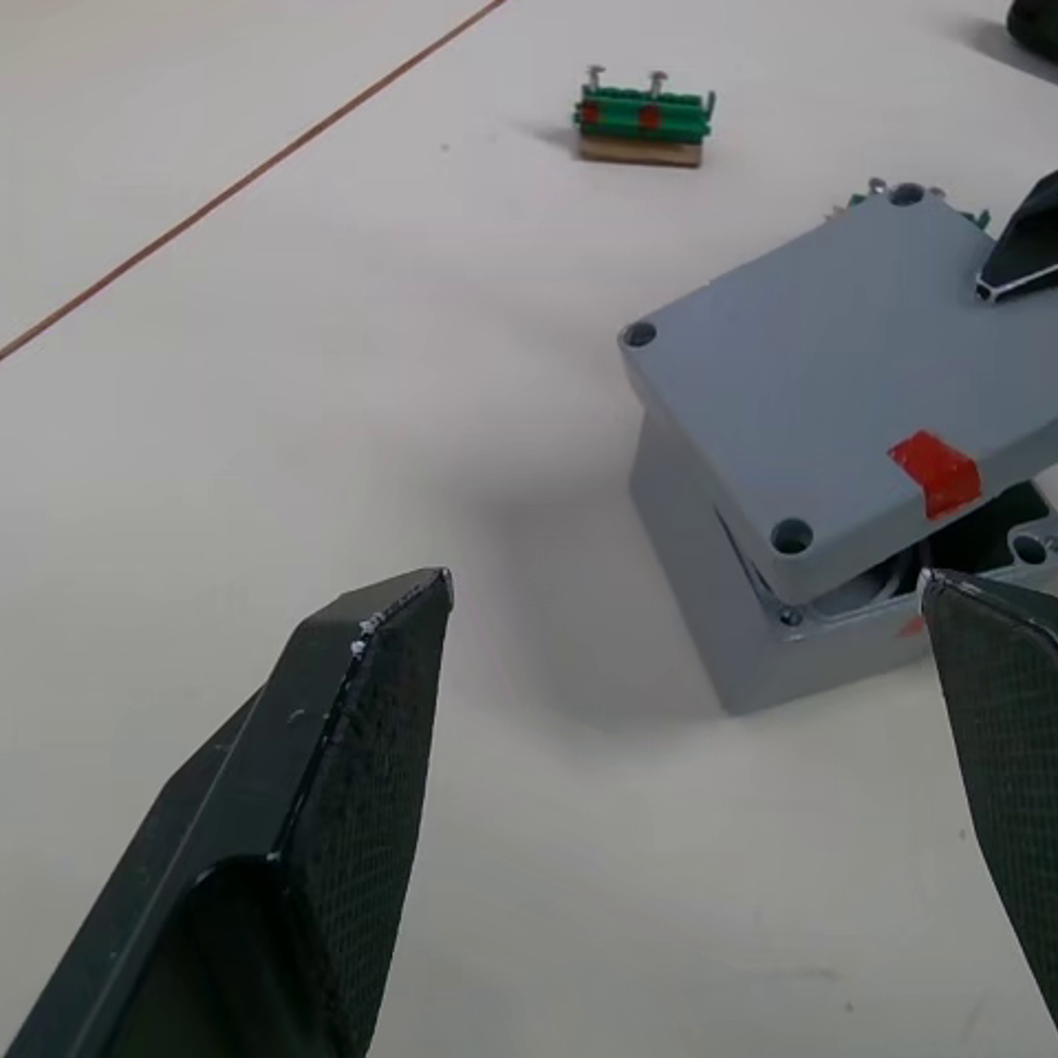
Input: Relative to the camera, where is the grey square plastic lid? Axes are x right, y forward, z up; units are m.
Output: (0.046, 0.163, 0.035)
